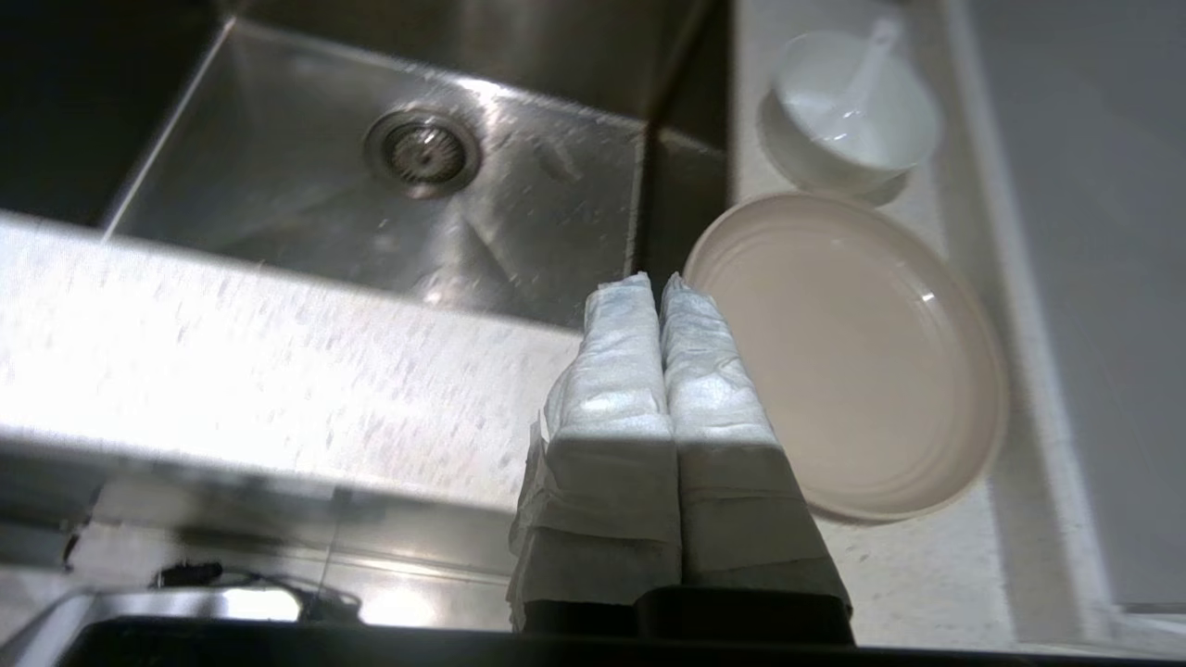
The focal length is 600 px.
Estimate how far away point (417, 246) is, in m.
0.585
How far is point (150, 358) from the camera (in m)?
0.276
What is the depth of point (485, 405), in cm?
30.2
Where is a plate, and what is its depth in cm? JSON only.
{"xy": [848, 352], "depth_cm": 35.1}
